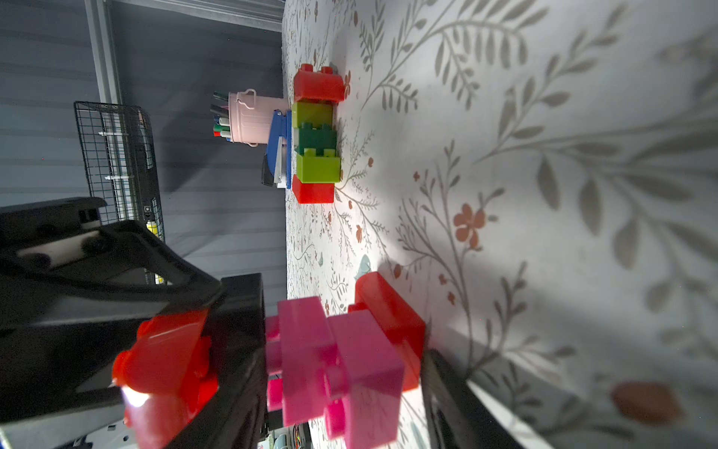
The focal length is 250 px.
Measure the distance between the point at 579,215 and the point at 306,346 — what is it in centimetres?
8.4

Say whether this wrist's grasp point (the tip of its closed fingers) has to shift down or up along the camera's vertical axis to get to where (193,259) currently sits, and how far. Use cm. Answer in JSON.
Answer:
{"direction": "down", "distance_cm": 4.9}

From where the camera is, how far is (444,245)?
0.091 metres

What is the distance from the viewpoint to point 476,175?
0.077 meters

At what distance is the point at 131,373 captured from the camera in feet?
0.236

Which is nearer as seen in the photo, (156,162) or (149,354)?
(149,354)

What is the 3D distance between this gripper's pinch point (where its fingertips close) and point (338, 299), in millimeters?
133

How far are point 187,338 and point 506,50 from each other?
12.6 cm

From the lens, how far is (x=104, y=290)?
9.4cm

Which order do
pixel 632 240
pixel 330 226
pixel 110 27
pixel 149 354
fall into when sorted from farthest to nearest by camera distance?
pixel 110 27 → pixel 330 226 → pixel 149 354 → pixel 632 240

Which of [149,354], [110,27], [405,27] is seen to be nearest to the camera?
[149,354]

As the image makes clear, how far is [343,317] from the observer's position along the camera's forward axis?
10.4 cm

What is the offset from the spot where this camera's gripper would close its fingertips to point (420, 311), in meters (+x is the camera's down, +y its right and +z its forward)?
(-0.014, 0.030, 0.012)

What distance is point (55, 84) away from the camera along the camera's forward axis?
1.711ft

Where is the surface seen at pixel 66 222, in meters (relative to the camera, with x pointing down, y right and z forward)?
(0.001, -0.131, 0.117)

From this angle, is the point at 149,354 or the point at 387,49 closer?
the point at 149,354

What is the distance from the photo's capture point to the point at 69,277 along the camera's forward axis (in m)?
0.104

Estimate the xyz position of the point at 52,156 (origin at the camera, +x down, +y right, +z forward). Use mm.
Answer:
(-130, -643, 545)

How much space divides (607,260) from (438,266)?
0.165 ft

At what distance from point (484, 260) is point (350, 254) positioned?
123 mm

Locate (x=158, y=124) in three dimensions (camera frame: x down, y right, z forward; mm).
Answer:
(-211, -448, 595)

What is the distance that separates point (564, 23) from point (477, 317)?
0.072m

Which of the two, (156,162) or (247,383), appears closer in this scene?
(247,383)

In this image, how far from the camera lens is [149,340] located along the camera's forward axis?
8.3 centimetres

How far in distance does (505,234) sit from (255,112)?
20.92 inches

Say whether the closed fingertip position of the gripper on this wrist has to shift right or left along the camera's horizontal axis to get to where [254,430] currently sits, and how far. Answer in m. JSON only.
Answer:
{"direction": "left", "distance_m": 0.032}

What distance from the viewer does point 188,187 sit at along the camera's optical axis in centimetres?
64.5
